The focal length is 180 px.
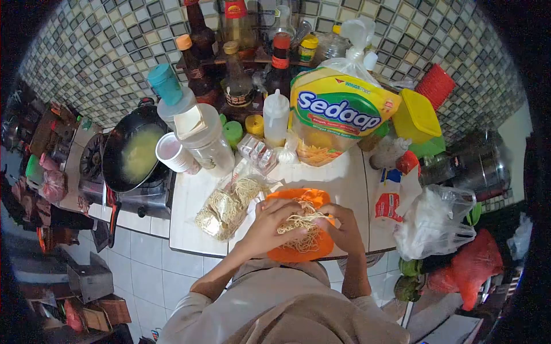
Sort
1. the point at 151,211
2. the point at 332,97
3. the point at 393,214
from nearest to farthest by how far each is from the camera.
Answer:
the point at 332,97 < the point at 393,214 < the point at 151,211

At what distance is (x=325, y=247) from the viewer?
39.7 cm

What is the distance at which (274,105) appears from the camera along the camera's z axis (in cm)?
33.0

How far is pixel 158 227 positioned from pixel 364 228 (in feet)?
2.539

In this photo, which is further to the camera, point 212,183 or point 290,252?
point 212,183

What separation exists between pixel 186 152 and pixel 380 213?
1.714 ft

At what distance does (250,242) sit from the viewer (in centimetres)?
30.9

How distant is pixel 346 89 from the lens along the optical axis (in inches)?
9.91

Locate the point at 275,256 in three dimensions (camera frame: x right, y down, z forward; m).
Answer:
(0.018, 0.194, 0.404)

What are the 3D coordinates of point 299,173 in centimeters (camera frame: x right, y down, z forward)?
(8.8, -1.2, 49.3)

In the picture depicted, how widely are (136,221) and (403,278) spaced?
2011mm

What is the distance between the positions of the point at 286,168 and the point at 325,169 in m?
0.112

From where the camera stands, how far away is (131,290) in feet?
3.615

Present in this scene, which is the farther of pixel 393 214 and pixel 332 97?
pixel 393 214

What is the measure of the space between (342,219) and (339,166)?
247 millimetres

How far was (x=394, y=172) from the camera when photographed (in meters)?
0.441

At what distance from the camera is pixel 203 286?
0.301m

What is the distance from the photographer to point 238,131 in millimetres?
428

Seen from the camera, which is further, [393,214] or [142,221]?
[142,221]

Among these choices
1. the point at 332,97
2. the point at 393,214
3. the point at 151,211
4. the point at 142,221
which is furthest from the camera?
the point at 142,221

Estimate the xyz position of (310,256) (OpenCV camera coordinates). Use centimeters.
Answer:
(10.3, 19.7, 40.0)

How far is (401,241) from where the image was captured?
1.303 feet

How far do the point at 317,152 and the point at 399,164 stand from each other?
0.303 meters
